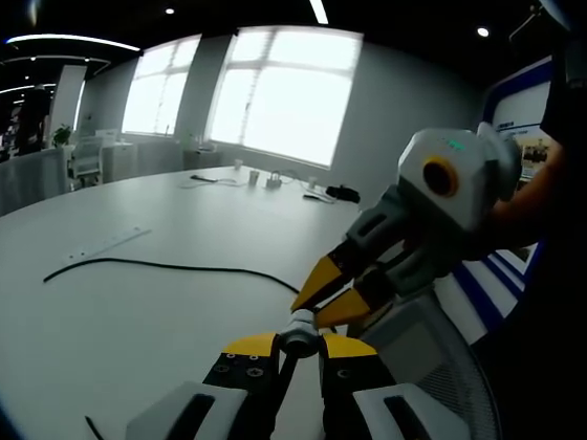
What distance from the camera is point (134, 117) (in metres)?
3.33

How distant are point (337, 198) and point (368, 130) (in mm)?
1033

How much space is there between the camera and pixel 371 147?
217.8cm

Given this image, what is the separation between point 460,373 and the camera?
0.14 metres

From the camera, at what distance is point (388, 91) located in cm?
196.1

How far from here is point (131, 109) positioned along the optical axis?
332.5 centimetres

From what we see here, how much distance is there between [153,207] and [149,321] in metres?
0.56

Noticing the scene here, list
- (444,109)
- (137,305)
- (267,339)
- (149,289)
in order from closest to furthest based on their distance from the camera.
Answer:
(267,339) < (137,305) < (149,289) < (444,109)

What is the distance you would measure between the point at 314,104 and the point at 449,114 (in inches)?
60.71

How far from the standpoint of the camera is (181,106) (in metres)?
2.88

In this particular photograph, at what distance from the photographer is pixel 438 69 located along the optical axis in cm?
166.7

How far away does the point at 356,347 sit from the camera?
0.09 metres

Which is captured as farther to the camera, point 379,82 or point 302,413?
point 379,82

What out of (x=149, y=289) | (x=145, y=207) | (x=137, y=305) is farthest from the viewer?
(x=145, y=207)

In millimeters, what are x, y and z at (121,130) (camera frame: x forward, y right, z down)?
(3500, -3798, -2055)

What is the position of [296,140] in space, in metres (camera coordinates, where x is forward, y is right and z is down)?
(2.517, 0.028, -0.941)

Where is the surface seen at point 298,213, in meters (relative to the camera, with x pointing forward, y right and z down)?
(1.060, 0.022, -0.033)

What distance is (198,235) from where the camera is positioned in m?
0.61

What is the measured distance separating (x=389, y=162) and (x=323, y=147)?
76.0 centimetres

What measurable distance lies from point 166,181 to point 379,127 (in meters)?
2.07

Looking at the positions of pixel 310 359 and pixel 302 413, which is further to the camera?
pixel 310 359

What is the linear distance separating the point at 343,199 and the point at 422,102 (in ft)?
4.96

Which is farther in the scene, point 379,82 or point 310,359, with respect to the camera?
point 379,82
